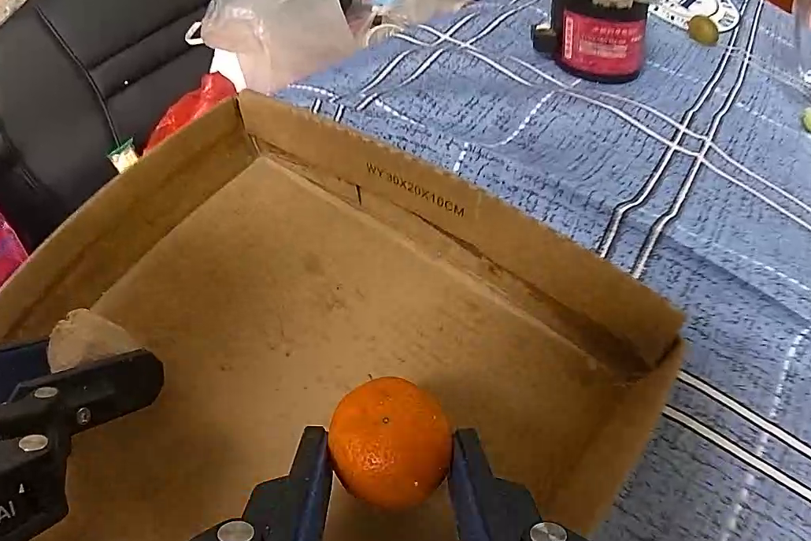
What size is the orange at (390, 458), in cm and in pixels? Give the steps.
Real size ≈ 3.2 cm
Edges: (390, 377), (390, 509)
Size in the image = 509 − 377 = 132 px
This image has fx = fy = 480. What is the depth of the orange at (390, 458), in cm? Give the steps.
Depth = focal length × real size / size in the image = 480 × 3.2 / 132 = 11.6 cm
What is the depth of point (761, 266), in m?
0.139
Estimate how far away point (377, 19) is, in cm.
72.8
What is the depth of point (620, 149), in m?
0.203
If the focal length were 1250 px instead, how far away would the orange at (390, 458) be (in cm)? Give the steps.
Depth = focal length × real size / size in the image = 1250 × 3.2 / 132 = 30.3 cm
